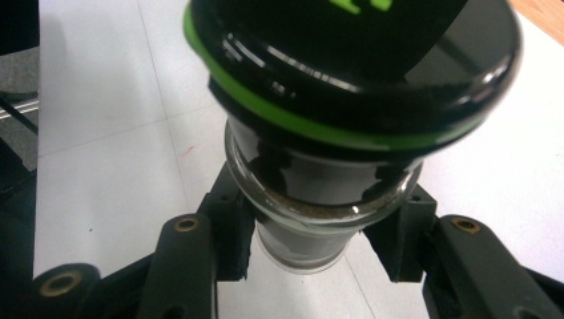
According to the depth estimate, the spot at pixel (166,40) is 30 cm from the camera.
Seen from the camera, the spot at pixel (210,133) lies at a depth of 24 cm.
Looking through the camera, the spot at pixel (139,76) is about 28 cm away.
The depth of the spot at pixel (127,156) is 23 cm.
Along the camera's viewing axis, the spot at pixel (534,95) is 26 cm out.
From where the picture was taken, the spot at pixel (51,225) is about 21 cm away.
